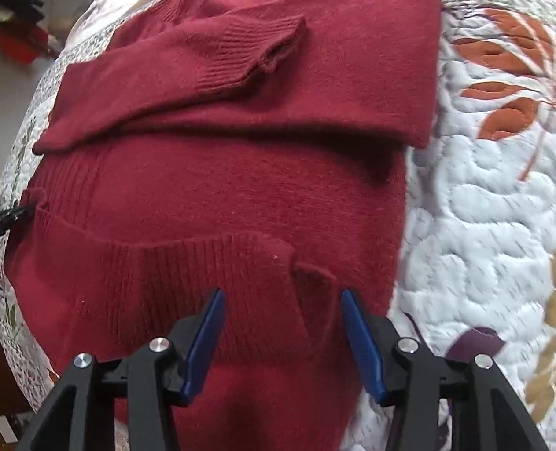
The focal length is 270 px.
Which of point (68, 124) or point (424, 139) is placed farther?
point (68, 124)

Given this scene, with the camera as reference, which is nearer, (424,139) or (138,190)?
(424,139)

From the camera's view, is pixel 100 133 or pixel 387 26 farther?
pixel 100 133

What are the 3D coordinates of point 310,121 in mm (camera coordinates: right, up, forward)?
(17, 55, 135)

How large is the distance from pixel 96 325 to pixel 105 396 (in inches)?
4.94

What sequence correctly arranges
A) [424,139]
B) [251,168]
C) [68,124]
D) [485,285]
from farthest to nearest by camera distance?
1. [68,124]
2. [251,168]
3. [424,139]
4. [485,285]

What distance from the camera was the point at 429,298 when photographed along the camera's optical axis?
0.325 feet

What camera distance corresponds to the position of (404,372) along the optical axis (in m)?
0.063

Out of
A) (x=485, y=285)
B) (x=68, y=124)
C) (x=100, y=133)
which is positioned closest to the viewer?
(x=485, y=285)

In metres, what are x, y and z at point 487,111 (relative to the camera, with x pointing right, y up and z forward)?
(0.114, 0.063, 0.104)

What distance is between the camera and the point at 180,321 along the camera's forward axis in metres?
0.091

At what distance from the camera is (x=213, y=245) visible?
13.5 cm

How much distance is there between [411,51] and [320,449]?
217 mm

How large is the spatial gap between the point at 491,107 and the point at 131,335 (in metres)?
0.254

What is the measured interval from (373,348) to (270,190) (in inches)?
3.54

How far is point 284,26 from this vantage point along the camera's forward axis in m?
0.159

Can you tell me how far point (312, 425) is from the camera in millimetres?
100

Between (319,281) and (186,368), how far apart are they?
0.223ft

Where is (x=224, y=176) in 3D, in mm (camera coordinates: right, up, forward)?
(-30, 28, 149)

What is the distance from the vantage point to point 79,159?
0.222 m

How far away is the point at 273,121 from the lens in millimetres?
144

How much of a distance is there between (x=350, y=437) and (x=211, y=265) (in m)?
0.111

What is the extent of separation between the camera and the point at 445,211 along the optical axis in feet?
0.352
